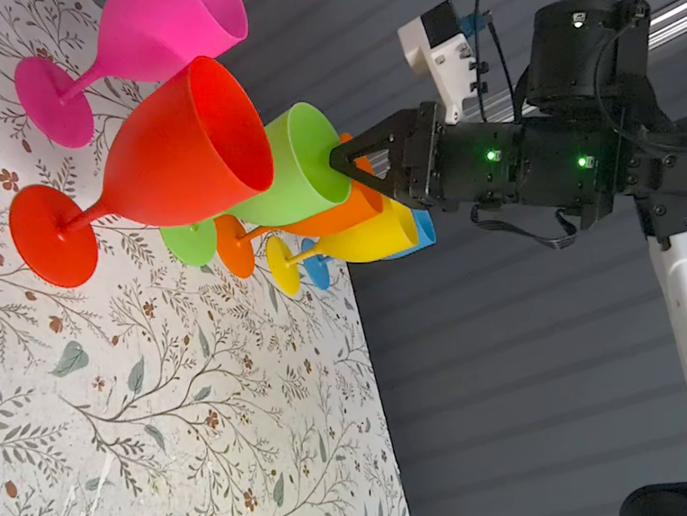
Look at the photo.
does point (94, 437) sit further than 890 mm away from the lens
Nope.
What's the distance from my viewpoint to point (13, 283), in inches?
Approximately 13.6 in.
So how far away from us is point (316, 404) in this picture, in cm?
About 66.1 cm from the camera.
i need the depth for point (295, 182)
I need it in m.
The camera is 0.452 m from point (295, 182).
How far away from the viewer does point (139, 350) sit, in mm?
About 428 mm.
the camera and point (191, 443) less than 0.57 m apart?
Yep.
